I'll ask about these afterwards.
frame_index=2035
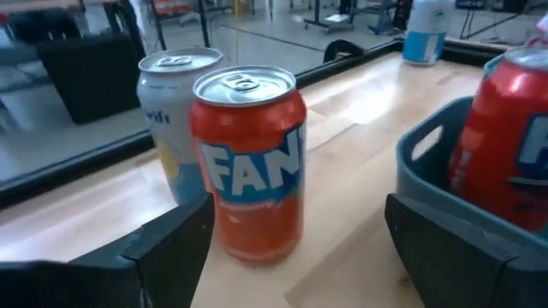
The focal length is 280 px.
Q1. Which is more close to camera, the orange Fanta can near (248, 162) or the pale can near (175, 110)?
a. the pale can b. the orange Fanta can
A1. b

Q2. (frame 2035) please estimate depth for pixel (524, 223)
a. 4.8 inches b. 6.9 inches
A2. b

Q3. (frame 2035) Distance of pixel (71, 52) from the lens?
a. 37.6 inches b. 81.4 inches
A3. b

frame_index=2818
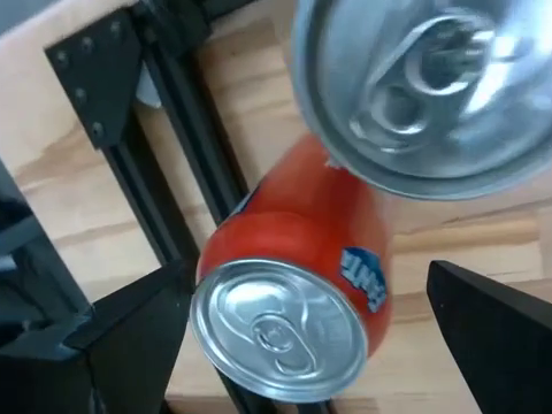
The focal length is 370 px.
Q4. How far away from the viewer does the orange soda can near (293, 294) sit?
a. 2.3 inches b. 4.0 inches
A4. b

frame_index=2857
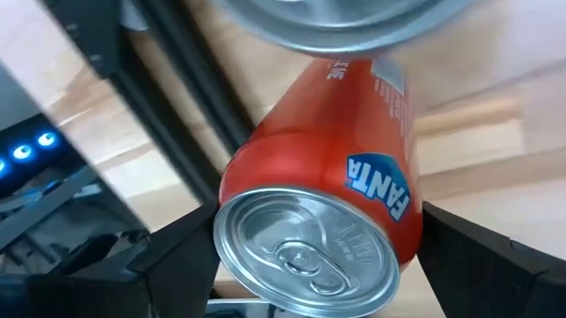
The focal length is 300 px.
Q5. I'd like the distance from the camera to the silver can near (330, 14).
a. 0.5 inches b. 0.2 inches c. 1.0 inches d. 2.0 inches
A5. d

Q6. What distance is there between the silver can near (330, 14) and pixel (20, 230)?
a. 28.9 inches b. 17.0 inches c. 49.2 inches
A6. c

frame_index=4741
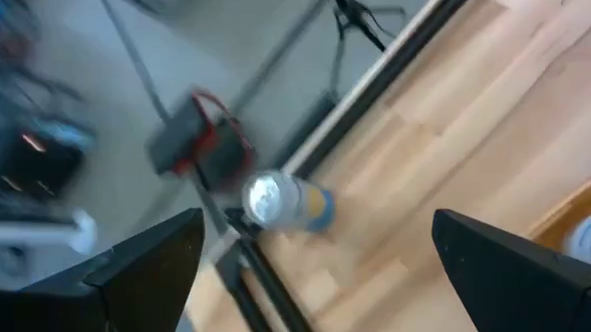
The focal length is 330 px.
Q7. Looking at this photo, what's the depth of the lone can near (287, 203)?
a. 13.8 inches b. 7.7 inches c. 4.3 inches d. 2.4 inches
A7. a

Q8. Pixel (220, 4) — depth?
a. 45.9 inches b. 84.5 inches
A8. b

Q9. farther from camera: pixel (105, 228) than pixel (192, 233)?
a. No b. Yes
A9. b

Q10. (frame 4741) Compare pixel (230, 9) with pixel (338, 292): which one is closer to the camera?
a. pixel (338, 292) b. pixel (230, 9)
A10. a

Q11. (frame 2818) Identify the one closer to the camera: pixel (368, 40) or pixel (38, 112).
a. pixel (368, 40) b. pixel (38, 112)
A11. a

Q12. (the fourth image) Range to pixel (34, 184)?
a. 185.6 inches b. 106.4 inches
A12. b

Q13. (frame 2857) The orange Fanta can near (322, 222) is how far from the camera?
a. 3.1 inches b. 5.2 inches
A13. a

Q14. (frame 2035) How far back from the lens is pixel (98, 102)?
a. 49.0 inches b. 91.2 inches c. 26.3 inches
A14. b

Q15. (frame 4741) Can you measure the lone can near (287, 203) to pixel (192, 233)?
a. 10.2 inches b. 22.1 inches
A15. a

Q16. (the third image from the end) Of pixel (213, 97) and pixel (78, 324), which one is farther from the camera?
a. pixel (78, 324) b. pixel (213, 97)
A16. b

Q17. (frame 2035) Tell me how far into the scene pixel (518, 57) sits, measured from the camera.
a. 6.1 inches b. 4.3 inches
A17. a

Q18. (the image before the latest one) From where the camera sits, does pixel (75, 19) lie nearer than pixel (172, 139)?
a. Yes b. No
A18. a

